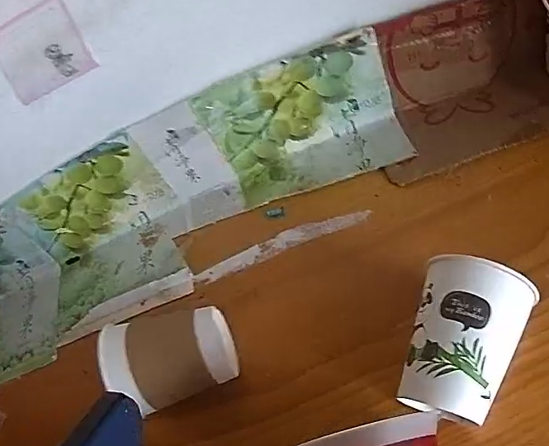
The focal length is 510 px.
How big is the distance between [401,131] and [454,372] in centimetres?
24.7

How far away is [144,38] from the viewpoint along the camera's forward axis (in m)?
0.35

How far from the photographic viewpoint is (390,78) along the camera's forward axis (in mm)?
423

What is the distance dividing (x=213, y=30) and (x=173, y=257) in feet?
0.64

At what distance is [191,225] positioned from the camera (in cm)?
46.0

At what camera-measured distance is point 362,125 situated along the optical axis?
453mm

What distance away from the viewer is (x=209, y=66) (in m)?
0.38

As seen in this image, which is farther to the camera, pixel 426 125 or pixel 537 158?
pixel 426 125

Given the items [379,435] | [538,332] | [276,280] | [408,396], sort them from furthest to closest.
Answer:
[276,280] → [538,332] → [408,396] → [379,435]

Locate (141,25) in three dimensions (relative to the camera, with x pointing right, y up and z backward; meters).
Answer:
(-0.101, 0.144, -0.346)

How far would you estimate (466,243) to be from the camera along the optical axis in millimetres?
351

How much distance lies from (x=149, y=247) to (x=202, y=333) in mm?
164

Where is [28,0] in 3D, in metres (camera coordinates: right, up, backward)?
(-0.180, 0.158, -0.307)

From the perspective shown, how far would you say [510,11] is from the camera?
386 millimetres

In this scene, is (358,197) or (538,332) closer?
(538,332)

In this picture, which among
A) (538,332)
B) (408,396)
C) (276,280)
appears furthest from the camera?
(276,280)

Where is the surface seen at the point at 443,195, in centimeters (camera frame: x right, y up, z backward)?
(13.2, 2.3, -38.3)

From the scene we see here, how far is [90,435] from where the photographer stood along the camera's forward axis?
9.2 centimetres

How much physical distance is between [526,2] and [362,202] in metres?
0.24

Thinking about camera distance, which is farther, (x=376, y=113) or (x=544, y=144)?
(x=376, y=113)

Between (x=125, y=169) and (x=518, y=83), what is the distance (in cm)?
36.7

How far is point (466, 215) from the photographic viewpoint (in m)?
0.36

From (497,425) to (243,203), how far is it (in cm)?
28.3
